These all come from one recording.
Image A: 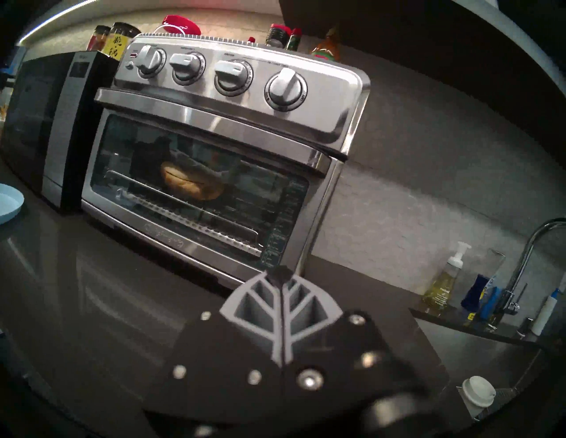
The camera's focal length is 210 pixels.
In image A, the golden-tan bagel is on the left.
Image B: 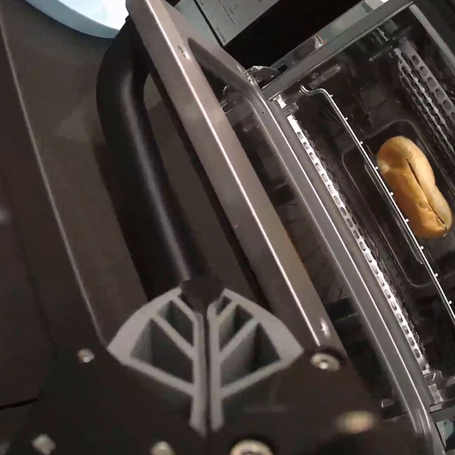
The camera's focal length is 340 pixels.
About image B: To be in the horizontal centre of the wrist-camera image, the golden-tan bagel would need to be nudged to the left.
